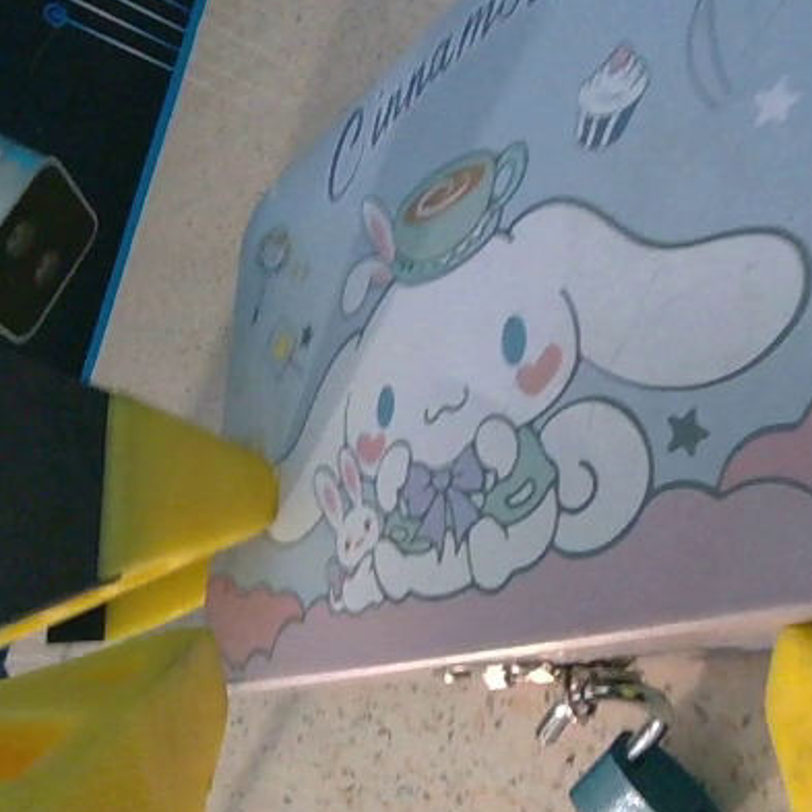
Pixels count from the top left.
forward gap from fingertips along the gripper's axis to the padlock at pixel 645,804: 3.1 cm
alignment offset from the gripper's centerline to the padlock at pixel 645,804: right 2.9 cm / down 6.8 cm
